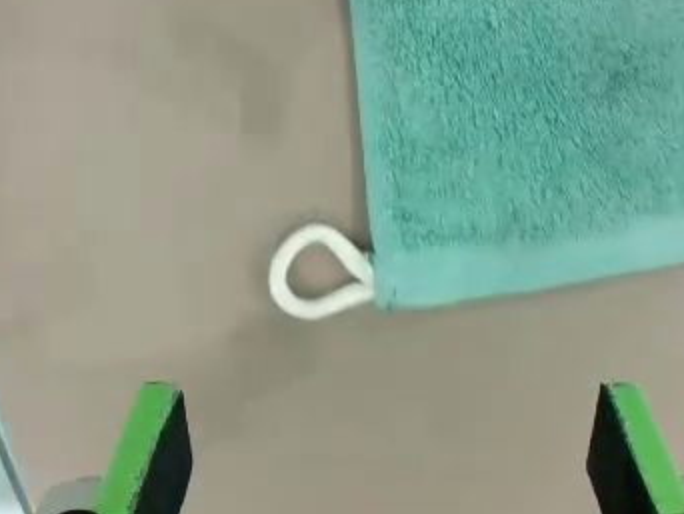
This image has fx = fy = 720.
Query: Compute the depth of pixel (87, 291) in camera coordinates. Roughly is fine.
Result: About 8in.
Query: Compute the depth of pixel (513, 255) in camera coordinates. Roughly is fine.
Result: About 8in.
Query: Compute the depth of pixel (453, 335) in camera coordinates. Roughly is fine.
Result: About 9in.
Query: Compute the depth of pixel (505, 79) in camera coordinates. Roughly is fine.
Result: About 8in.
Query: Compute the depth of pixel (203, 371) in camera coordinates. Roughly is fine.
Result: About 9in.
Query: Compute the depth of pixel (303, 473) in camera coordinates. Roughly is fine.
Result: About 9in.
